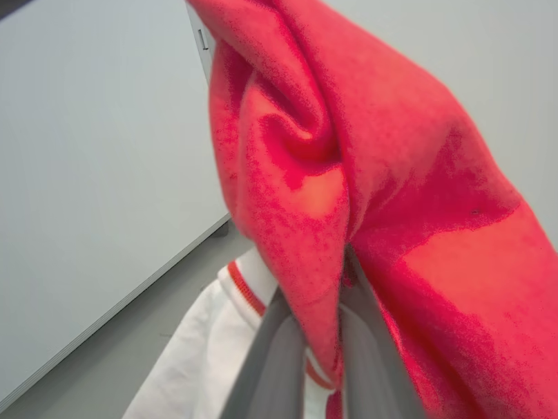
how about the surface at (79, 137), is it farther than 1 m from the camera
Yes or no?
No

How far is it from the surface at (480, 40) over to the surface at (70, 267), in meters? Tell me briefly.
Estimated: 0.726 m.

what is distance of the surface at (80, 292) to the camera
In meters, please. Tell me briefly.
About 0.593 m from the camera.

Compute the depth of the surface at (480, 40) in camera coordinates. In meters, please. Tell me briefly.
0.473 m or so.

